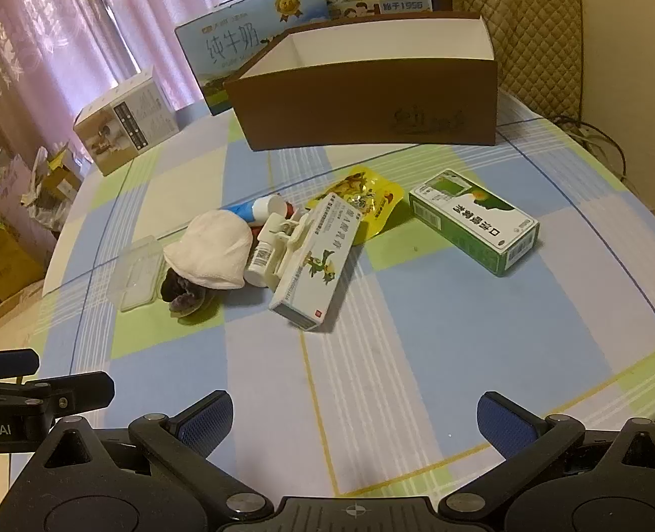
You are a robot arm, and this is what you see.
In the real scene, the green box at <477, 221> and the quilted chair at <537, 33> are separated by 78.0 cm, point to point.
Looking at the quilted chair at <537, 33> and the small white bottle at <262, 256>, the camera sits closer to the small white bottle.
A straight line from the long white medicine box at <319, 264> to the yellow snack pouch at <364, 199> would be 10.5 cm long.
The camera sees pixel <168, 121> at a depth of 64.9 cm.
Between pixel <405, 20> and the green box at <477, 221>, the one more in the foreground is the green box at <477, 221>.
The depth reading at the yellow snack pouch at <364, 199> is 38.1 cm.
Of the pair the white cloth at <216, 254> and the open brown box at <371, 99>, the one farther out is the open brown box.
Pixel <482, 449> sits 21.4 cm from the camera.
